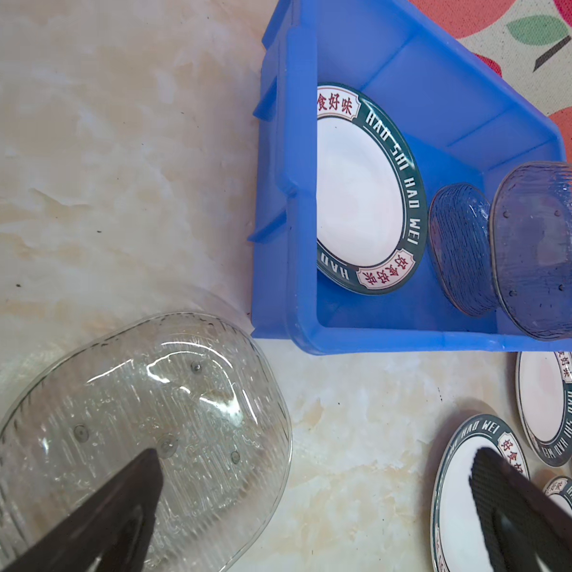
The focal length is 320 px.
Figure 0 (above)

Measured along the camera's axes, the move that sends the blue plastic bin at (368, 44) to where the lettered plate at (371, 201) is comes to 9 mm to the right, 113 mm down and 42 mm forward.
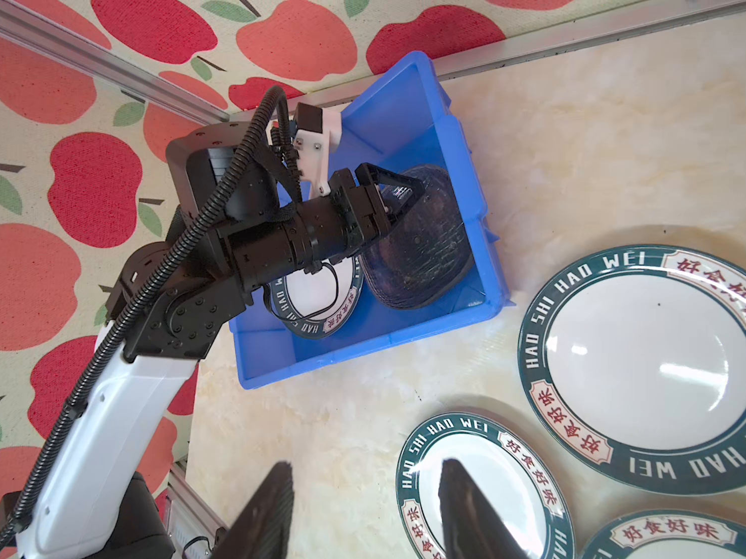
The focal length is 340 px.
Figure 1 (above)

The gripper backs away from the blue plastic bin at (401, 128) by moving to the left.
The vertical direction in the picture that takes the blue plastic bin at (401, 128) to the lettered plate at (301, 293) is down.
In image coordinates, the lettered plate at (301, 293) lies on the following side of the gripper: left.
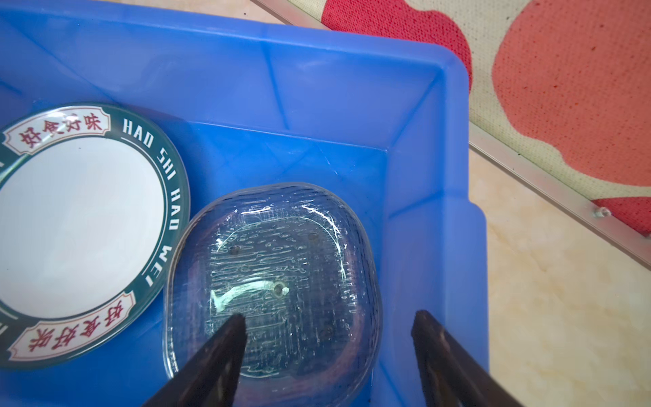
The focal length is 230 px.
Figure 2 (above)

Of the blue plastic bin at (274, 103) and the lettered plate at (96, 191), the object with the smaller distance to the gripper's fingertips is the blue plastic bin.
